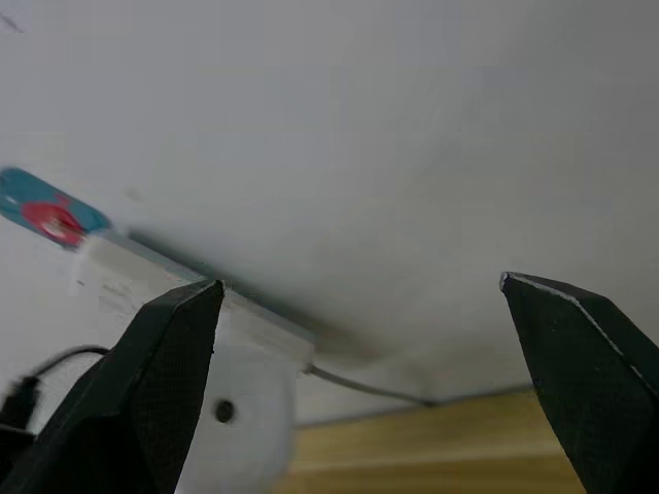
1. How far away from the viewer does point [263, 242] sit in centimetres? Digits only.
30
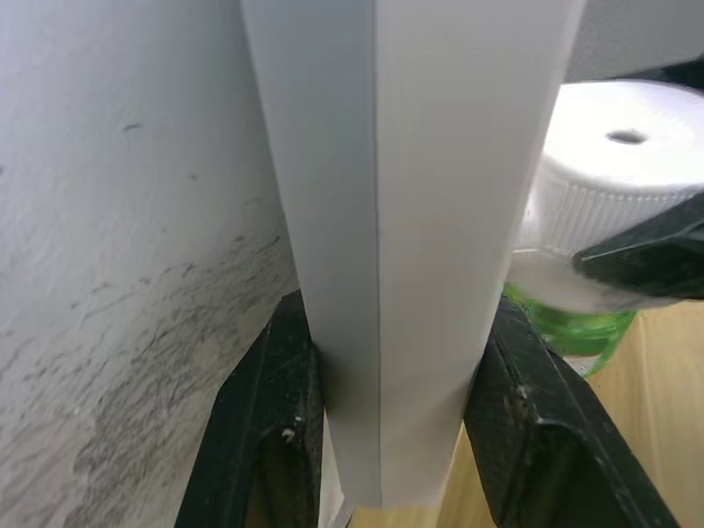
2. How far away from the viewer does point [83, 329] sit in centimetres? Digits only.
7
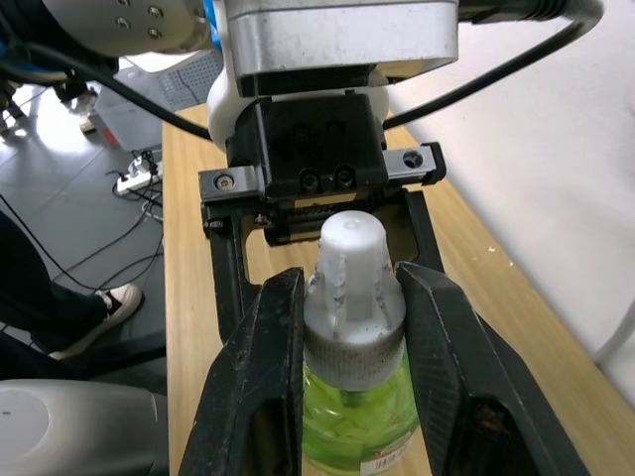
3. How far away from the viewer does point [374, 304] sit in centimetres? Digits only.
9
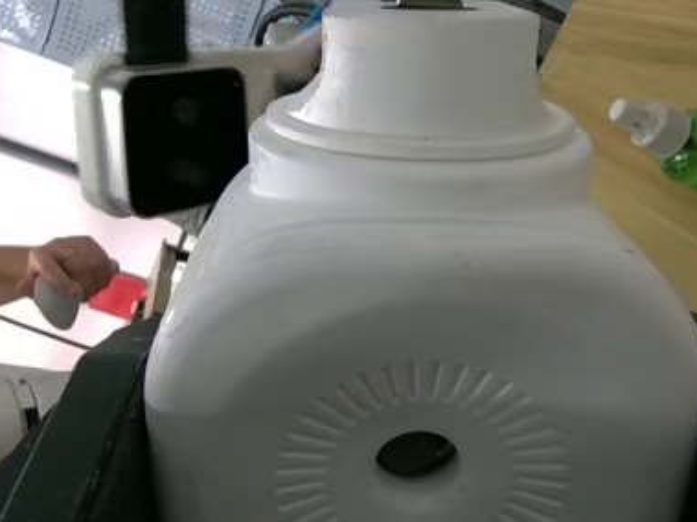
4. How far away from the viewer does point [530, 125] sit in centimetres? Digits only.
7
